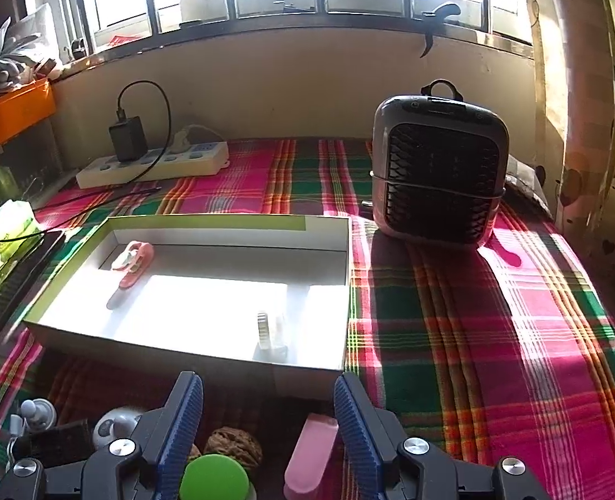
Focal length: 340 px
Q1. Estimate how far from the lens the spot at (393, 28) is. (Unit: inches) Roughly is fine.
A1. Depth: 18 inches.

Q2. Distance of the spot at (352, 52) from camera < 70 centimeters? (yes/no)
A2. Yes.

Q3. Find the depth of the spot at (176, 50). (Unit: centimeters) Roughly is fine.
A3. Roughly 48 centimeters from the viewpoint.

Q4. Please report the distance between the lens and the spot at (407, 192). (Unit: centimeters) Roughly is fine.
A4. 28 centimeters.

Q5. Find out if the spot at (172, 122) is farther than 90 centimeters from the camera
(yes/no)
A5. No.

